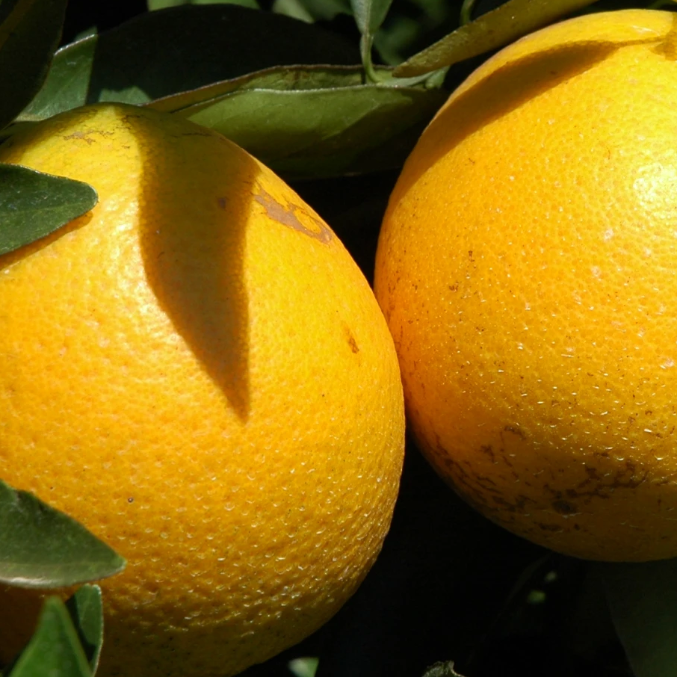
### If I'm looking through this camera, how far away is the orange fruit at <169, 400>?
[A] 14.4 centimeters
[B] 26.8 centimeters
[B] 26.8 centimeters

